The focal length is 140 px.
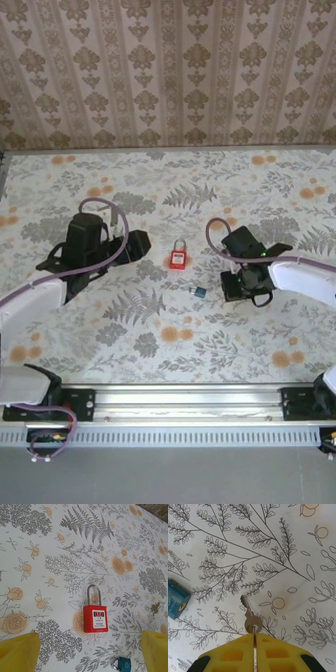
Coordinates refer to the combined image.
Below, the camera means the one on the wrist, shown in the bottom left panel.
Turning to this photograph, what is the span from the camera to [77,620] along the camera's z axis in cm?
23.1

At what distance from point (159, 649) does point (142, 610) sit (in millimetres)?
291

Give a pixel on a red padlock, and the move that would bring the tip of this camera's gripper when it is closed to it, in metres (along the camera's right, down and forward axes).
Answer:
(95, 617), offset (0.016, 0.015, 0.135)

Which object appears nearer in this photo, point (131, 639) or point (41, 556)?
point (41, 556)

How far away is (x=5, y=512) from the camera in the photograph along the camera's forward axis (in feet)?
0.709

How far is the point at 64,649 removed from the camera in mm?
206

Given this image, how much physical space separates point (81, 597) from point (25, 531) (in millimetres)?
147

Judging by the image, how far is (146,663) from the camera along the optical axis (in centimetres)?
8.4

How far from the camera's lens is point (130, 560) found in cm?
37.2

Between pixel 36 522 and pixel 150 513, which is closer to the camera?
pixel 36 522

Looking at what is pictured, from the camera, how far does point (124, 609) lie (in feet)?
0.988

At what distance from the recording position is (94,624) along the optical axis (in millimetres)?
224

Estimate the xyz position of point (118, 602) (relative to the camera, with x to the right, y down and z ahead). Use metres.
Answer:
(0.077, 0.033, 0.299)

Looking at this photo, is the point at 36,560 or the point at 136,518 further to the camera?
the point at 136,518

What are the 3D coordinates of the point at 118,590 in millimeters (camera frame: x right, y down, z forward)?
(78, 6, 308)

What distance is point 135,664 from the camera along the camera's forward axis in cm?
27.4

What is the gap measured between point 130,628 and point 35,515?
0.292 m

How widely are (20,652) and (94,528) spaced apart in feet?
1.033
